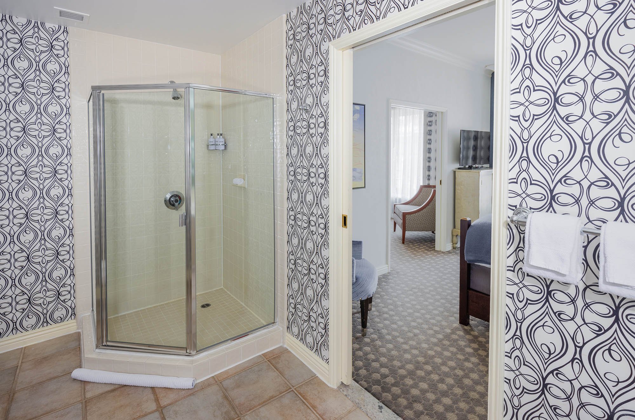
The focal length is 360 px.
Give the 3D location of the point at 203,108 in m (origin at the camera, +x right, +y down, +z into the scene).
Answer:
(-0.71, -0.63, 2.24)

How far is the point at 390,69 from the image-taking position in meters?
3.91

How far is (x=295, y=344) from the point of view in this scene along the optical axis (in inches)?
97.3

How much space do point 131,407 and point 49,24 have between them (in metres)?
2.56

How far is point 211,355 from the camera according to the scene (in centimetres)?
226

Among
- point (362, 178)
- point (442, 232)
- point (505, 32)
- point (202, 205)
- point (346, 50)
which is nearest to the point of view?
point (505, 32)

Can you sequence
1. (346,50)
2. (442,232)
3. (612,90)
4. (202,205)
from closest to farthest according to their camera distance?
1. (612,90)
2. (346,50)
3. (202,205)
4. (442,232)

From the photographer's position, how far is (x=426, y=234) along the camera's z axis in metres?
6.20

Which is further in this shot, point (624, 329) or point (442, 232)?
point (442, 232)

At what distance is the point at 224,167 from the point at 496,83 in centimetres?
182

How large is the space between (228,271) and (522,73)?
2244 millimetres

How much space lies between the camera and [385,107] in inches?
154

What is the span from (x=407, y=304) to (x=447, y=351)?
81 centimetres

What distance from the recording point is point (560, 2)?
3.66ft

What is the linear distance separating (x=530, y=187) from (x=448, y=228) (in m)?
4.02

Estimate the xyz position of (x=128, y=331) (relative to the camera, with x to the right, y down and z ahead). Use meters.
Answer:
(-1.25, 0.80, 2.38)

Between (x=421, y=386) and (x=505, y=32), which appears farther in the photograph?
(x=421, y=386)

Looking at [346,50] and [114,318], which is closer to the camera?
[346,50]

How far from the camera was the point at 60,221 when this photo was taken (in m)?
2.65

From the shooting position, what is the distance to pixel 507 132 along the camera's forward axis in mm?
1252

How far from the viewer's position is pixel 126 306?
2477 millimetres

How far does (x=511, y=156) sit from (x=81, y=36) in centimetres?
295

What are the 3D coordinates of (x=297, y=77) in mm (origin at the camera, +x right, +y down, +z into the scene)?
(-127, -843, 2293)
